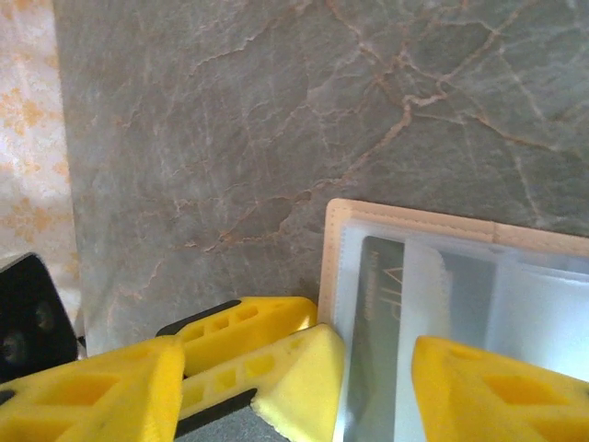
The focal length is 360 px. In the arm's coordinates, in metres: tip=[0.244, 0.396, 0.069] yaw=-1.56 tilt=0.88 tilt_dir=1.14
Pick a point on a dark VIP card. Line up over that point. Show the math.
Dark VIP card: pixel (373, 367)
Where the gripper would land: (392, 311)
Gap right in the image ~ -0.006 m
Gap up in the image ~ -0.022 m
Image right, in the arm's axes = (cos(yaw), sin(yaw)) = (cos(-1.56), sin(-1.56)) = (0.011, -1.000)
Image up, in the arm's axes = (-sin(yaw), cos(yaw)) = (1.000, 0.011)
Move = gap right * image right + gap up * image up = -0.006 * (0.011, -1.000) + (-0.022) * (1.000, 0.011) = (-0.022, 0.006) m
Goal = tip + move = (0.244, 0.396) + (-0.022, 0.006) = (0.222, 0.402) m
Distance to move = sqrt((-0.022)**2 + 0.006**2) = 0.023 m
Lined up before moving (within 0.02 m)? 0.023 >= 0.02, so no
